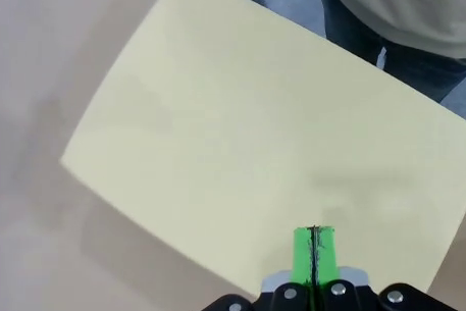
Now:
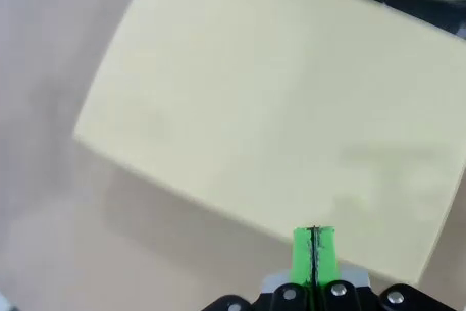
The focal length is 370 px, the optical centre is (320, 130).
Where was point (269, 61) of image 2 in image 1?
[272, 117]
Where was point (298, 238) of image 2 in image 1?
on the gripper
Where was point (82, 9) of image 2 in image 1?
[83, 16]
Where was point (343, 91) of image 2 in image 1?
[342, 158]
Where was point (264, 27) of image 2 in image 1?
[271, 80]
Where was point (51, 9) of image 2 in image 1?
[52, 10]
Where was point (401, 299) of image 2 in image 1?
on the gripper
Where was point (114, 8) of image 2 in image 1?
[116, 22]
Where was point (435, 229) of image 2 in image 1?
hidden
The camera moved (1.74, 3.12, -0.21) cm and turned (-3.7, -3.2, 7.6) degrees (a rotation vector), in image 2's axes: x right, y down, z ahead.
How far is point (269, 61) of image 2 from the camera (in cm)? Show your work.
Match in image 1: (272, 117)
Lens distortion: small
With the camera's turn undone = (272, 117) rotated by (3.7, 3.2, -7.6) degrees = (290, 98)
Parallax in y = 98 - 61 = 37 px
Pixels from centre = 98 - 130 = -32 px
Depth = (focal length * move down - pixels from centre * move ahead) / parallax = (370 * 3.12 - (-32) * (-0.21)) / 37 = (1154.4 - 6.72) / 37 = 1147.68 / 37 = 31.0 cm
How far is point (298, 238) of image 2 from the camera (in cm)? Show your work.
Match in image 1: it moves with the camera, so can't triangulate
Depth by eye ~ 12.9 cm
